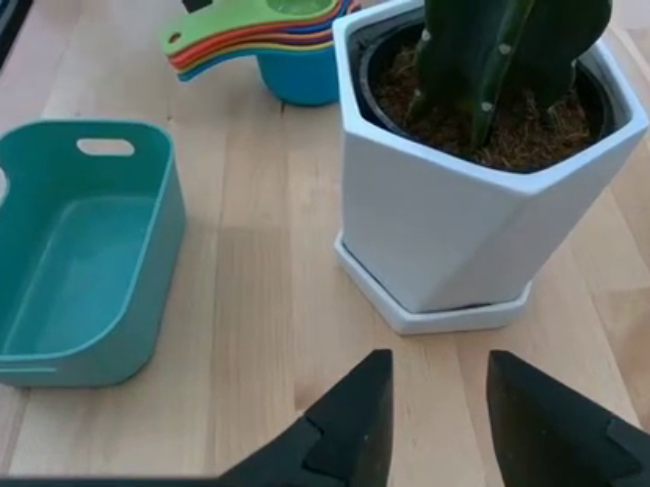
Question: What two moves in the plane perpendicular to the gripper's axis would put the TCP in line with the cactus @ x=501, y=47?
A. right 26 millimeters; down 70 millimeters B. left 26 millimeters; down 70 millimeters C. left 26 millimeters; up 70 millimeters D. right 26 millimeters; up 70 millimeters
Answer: D.

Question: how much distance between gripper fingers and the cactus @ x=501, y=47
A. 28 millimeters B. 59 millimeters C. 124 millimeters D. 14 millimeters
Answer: C.

